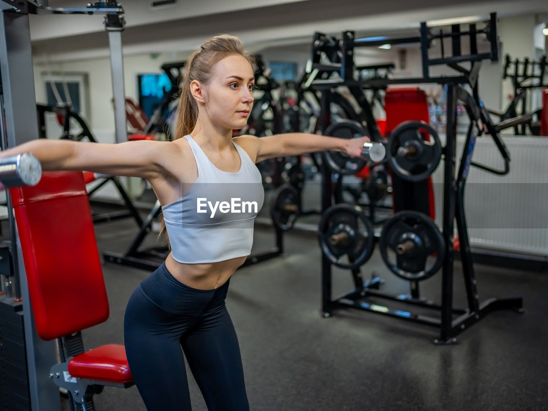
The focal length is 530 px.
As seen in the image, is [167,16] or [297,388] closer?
[297,388]

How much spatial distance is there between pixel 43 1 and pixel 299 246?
374 centimetres

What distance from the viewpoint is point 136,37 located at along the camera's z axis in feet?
23.3

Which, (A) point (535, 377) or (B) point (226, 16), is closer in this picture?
(A) point (535, 377)

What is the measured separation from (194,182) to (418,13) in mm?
4131

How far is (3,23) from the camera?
165cm

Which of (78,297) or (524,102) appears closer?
(78,297)

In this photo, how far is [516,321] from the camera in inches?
127

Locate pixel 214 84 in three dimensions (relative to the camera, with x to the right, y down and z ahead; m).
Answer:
(-0.15, -0.30, 1.30)

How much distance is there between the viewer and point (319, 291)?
3.87 m

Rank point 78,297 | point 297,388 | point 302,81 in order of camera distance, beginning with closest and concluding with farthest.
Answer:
point 78,297 < point 297,388 < point 302,81

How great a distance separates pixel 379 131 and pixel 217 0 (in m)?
2.92

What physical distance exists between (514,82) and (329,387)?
3.49 meters

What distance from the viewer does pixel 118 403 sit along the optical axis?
2.34 metres

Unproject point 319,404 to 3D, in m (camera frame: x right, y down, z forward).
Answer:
(0.20, 0.87, 2.31)

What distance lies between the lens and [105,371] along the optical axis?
1.54 meters

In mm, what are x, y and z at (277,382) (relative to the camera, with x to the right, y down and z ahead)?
(18, 845, 2514)

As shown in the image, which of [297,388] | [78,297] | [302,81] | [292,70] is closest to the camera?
[78,297]

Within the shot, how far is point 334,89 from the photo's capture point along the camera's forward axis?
11.1 ft

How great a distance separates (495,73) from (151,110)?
591 cm

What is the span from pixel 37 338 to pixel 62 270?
0.34 m

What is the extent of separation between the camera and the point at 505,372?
2571 millimetres

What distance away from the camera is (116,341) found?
9.85 feet
